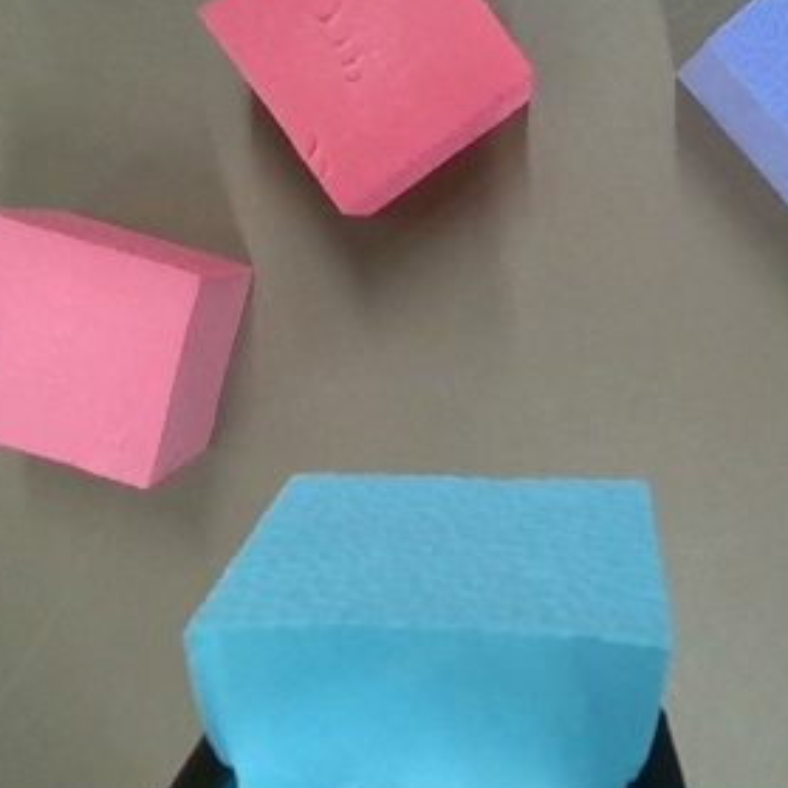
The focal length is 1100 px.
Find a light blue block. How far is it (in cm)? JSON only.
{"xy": [427, 656], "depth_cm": 13.6}
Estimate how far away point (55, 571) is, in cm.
35.3
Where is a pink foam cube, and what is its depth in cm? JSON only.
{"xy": [365, 38], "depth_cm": 27.0}
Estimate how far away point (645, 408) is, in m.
0.34
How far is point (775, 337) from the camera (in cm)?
34.0
